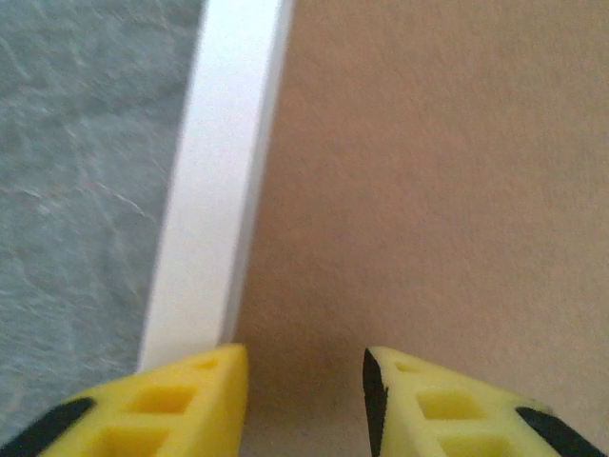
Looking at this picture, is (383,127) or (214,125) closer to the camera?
(214,125)

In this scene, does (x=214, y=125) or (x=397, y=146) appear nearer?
(x=214, y=125)

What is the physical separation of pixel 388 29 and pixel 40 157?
4.60 inches

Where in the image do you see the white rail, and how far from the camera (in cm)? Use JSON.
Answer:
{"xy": [214, 189], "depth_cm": 9.7}

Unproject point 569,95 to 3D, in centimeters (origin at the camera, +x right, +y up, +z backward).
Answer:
(9.7, 4.8, -13.3)

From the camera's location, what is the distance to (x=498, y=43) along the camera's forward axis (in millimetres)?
130

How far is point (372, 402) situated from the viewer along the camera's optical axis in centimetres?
8.3

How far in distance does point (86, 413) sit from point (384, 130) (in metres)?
0.112

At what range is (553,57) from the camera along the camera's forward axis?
0.431ft

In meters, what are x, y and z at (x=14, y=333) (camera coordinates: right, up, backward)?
(-0.084, -0.031, -0.109)

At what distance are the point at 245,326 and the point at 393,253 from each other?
55 millimetres

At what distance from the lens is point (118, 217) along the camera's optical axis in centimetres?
11.2

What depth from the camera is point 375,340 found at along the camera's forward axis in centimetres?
12.4

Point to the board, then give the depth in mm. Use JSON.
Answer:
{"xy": [427, 170], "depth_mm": 128}

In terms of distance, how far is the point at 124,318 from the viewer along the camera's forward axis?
113 millimetres

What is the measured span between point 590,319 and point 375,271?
0.080m

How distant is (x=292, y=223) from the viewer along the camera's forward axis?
0.124 m

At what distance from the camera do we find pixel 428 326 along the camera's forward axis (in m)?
0.126
